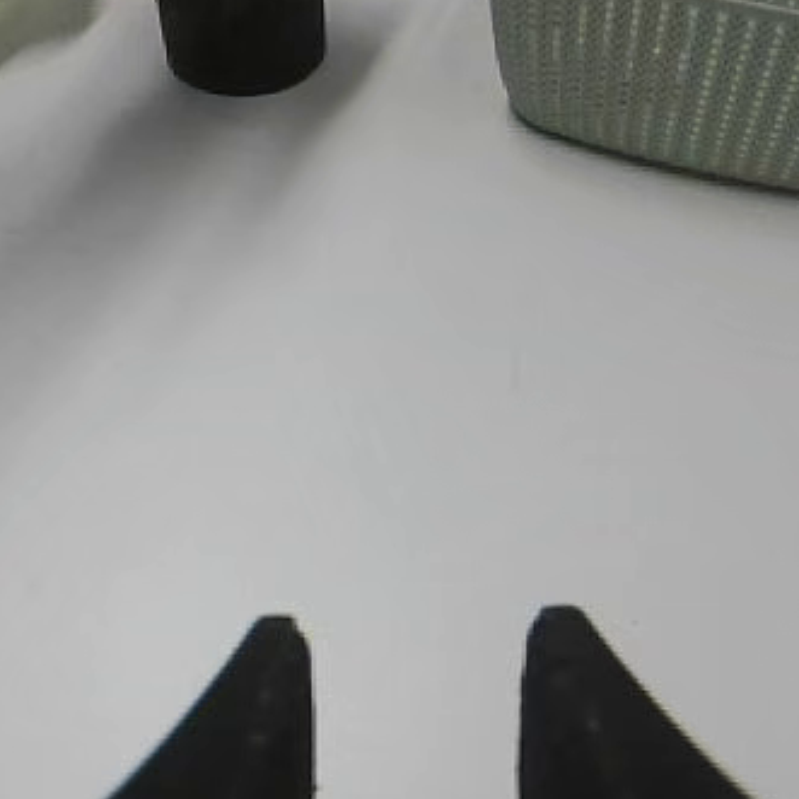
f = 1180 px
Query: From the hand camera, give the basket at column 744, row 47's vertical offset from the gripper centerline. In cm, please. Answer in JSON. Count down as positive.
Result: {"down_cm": -2.9}
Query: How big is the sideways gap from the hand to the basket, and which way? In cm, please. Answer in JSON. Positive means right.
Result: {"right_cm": 13.0}
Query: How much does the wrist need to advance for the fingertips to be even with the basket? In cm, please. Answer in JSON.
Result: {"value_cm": 37.6}
